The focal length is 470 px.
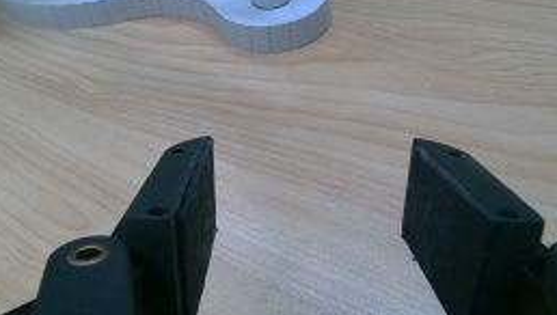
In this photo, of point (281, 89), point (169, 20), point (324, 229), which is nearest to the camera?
point (324, 229)

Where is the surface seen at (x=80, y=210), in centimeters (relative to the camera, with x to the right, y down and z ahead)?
(-7.3, 2.0, 17.2)

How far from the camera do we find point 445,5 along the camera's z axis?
0.808 ft

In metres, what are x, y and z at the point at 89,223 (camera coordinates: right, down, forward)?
(-0.068, 0.024, 0.168)

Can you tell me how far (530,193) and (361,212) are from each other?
0.057 m

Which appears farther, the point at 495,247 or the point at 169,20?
the point at 169,20

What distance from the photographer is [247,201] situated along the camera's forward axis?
0.552ft

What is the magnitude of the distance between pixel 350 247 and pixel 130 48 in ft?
0.534

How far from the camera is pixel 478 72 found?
206 millimetres

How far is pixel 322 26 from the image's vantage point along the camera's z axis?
0.773 ft

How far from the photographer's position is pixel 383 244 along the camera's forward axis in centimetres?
15.1

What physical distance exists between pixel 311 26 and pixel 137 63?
0.293 feet

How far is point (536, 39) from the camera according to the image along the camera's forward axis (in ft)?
0.716

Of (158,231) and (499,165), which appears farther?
(499,165)

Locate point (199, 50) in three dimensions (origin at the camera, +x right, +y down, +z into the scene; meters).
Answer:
(-0.040, -0.054, 0.238)

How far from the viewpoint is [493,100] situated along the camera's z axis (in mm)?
193

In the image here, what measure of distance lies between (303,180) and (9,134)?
0.440 ft

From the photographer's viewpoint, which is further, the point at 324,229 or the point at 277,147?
the point at 277,147

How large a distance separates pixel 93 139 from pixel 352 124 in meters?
0.109

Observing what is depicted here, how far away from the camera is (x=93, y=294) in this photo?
61mm

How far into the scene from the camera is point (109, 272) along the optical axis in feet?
0.214

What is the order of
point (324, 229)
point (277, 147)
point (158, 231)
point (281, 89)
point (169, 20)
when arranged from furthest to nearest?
1. point (169, 20)
2. point (281, 89)
3. point (277, 147)
4. point (324, 229)
5. point (158, 231)

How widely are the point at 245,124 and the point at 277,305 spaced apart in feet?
0.271
